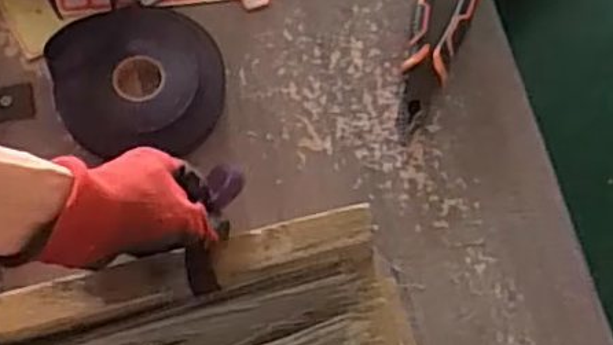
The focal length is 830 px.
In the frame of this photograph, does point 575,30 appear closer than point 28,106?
No

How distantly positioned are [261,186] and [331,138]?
0.072m

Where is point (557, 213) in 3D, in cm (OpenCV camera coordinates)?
(19.8, 3.2, 66.7)

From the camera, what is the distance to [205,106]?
683 millimetres

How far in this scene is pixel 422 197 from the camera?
2.198ft

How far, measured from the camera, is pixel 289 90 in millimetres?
695

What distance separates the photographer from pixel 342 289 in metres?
0.605

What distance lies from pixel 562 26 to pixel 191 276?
1.139 meters

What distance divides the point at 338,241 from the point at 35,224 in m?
0.214

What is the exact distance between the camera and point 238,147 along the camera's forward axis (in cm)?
67.5

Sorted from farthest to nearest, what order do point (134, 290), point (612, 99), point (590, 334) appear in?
point (612, 99), point (590, 334), point (134, 290)

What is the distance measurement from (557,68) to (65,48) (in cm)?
105.1

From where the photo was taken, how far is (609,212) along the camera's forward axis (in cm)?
139.9

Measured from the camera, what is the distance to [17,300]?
567 millimetres

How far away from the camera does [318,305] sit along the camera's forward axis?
1.959ft

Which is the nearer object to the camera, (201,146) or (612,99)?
(201,146)

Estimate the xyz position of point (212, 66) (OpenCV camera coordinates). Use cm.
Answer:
(-8.0, -9.0, 69.3)

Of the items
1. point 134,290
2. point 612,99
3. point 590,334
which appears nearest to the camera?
point 134,290

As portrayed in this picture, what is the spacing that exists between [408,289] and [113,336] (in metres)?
0.227

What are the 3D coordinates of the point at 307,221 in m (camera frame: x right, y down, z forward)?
(0.000, 0.035, 0.585)

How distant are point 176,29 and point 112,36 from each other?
2.19 inches

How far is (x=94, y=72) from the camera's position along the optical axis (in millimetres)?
661
